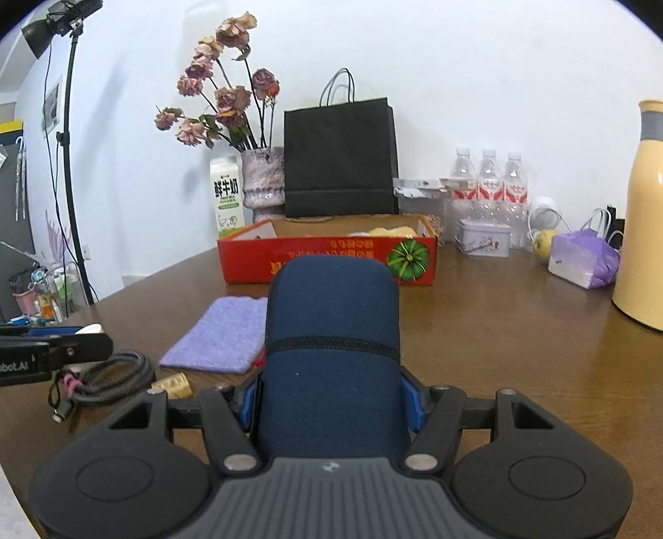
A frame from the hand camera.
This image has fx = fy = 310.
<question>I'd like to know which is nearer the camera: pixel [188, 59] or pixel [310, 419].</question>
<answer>pixel [310, 419]</answer>
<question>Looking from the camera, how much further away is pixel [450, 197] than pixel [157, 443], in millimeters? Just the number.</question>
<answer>547</answer>
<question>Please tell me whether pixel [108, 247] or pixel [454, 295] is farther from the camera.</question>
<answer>pixel [108, 247]</answer>
